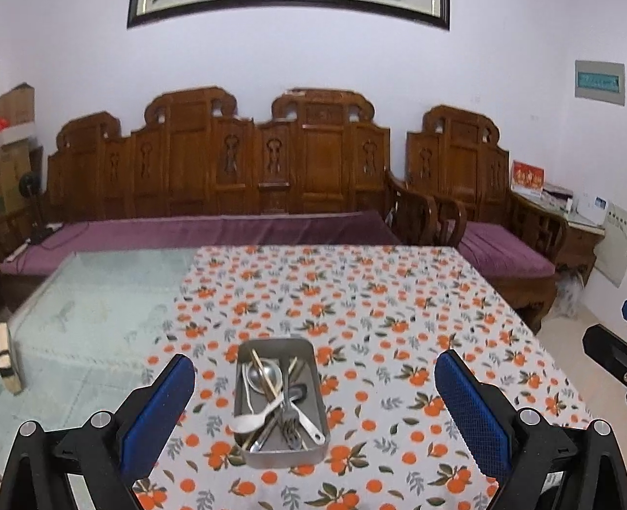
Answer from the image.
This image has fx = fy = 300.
Looking at this photo, is the metal tray @ (302, 454) farther from the camera than the jumbled utensils @ (275, 400)?
1) Yes
2) No
=> 2
Determine whether the orange-print cloth @ (364, 329) is positioned farther from the camera than pixel (267, 248).
1) No
2) Yes
=> 1
Determine the distance from the jumbled utensils @ (275, 400) to the metal tray @ (302, 454).
1) 29.9 cm
2) 51.0 cm
3) 10.3 cm
4) 17.5 cm
=> 3
I want to know how far pixel (320, 27) is from the camera.
1) 33.1 cm
2) 123.6 cm
3) 51.3 cm
4) 79.6 cm
=> 2
Is pixel (184, 67) more in the foreground than pixel (152, 259)?
1) Yes
2) No
=> 2
Say the depth of pixel (141, 59).
1) 212.3 cm
2) 120.6 cm
=> 2
